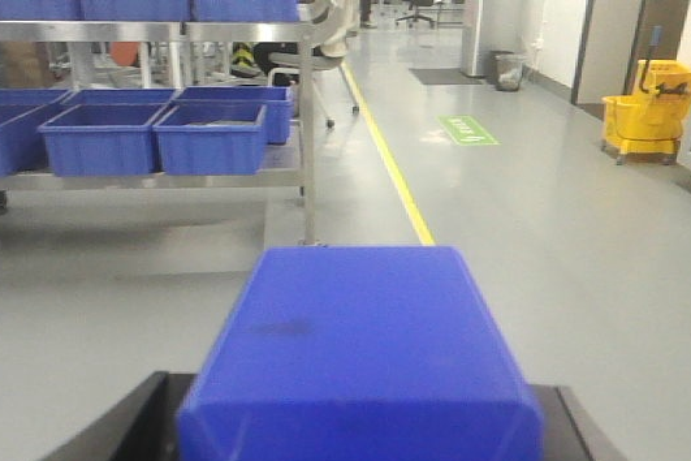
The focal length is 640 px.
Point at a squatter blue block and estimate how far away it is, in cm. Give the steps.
Pixel: (361, 422)
Opposite edges: (180, 436), (540, 436)
Size in pixels = 540 - 180 = 360 px
Physical size ≈ 4.3 cm
Depth = focal length × physical size / size in pixels = 640 × 4.3 / 360 = 7.6 cm
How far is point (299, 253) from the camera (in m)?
0.128
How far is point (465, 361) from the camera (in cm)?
8.6
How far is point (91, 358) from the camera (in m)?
1.912
